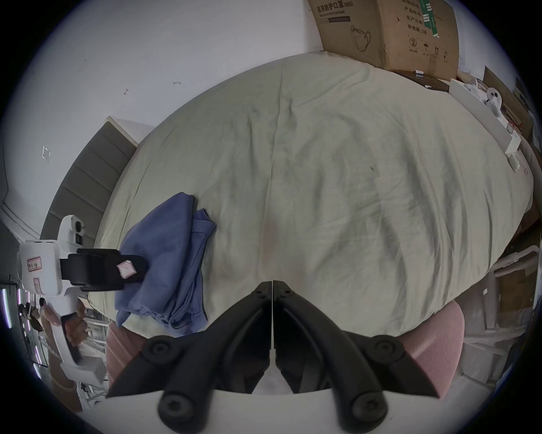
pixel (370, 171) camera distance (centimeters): 16.8
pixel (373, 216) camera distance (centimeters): 14.6
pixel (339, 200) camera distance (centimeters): 16.6
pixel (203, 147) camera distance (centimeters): 32.6
